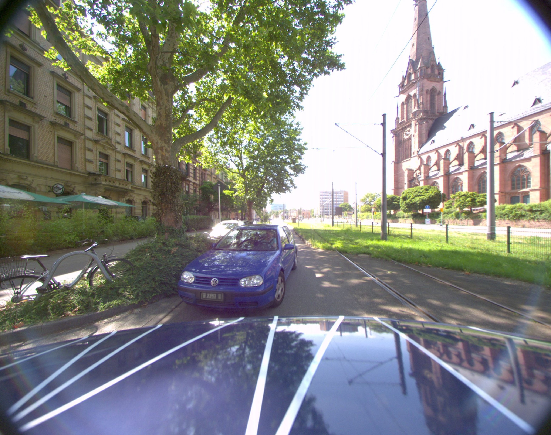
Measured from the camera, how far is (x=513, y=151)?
38397mm

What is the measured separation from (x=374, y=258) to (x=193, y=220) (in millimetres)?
18743

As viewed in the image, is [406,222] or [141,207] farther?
[406,222]

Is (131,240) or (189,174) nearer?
(131,240)

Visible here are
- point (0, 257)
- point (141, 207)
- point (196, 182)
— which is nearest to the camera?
point (0, 257)

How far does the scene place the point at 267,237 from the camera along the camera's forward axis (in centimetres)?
446

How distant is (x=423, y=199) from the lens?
38.0m

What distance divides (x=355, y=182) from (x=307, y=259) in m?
26.5

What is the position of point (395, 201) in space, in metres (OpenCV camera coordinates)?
(30.75, -4.57, 50.01)

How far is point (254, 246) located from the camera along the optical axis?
19.3 ft

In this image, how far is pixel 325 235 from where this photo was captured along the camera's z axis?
1657 centimetres

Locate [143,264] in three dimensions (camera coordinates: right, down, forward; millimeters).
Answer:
(-3090, 1031, 4496)

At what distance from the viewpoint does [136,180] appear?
2106cm

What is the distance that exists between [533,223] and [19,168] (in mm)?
47342

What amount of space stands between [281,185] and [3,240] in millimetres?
20939

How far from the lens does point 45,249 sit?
7846mm

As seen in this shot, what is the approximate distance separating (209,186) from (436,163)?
196 ft

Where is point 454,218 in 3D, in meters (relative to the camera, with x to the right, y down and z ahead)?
(30.34, -0.13, 33.04)

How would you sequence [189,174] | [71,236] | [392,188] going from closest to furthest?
[71,236]
[189,174]
[392,188]

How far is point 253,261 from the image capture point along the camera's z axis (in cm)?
358

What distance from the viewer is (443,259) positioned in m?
6.83

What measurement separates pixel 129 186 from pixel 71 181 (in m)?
4.37
